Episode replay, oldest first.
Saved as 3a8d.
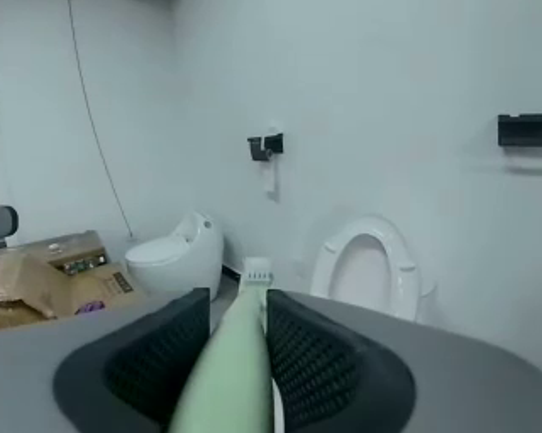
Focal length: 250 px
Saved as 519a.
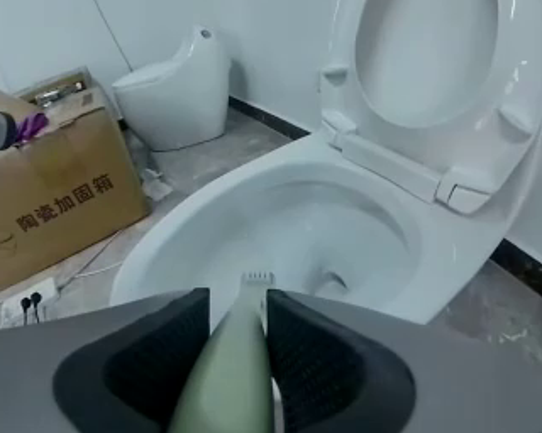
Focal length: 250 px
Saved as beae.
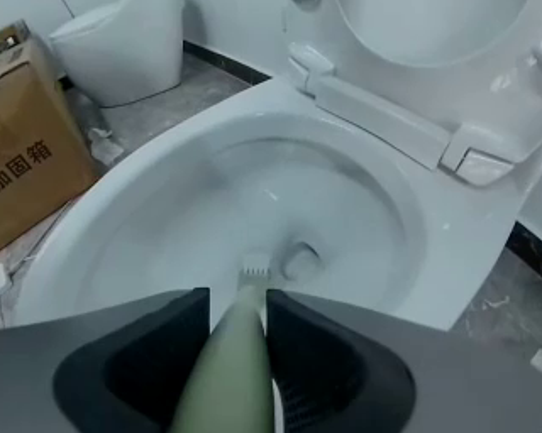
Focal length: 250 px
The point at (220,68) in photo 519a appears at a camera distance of 1155 millimetres.
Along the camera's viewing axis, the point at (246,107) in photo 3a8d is 1472 millimetres out.
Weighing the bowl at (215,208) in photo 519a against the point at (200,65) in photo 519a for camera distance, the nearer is the bowl at (215,208) in photo 519a.
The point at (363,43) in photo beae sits 235 millimetres from the camera.
